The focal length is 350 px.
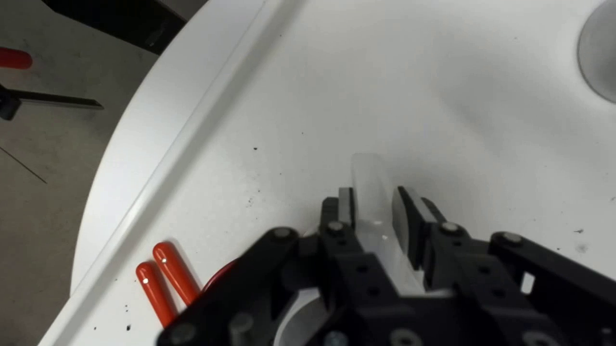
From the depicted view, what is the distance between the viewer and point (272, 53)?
0.313m

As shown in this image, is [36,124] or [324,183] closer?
[324,183]

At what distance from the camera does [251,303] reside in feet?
0.293

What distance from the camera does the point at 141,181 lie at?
1.139 feet

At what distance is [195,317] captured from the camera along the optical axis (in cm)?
8.3

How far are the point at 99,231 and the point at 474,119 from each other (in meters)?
0.375

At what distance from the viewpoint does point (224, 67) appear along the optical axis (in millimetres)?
298

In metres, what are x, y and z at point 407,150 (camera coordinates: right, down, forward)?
(0.089, -0.020, 0.312)

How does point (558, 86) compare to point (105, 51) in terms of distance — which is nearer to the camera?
point (558, 86)

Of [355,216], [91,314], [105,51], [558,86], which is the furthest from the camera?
[105,51]

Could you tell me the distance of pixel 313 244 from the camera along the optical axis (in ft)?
0.410

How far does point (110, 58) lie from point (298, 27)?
107.6cm

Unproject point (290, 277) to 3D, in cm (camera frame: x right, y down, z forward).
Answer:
(-0.5, 3.4, 11.5)

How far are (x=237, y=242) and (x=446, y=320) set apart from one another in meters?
0.273

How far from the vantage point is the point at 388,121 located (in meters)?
0.311

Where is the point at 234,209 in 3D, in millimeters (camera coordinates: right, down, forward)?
(-69, 35, 335)

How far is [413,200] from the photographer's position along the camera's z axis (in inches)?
6.13

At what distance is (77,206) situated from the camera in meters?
1.221

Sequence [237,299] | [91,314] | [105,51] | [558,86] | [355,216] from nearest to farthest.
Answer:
[237,299]
[355,216]
[558,86]
[91,314]
[105,51]

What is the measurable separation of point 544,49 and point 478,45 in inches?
2.06

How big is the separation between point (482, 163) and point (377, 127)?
9.6 centimetres

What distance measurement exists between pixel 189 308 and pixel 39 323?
63.55 inches

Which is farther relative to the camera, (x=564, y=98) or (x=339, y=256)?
(x=564, y=98)
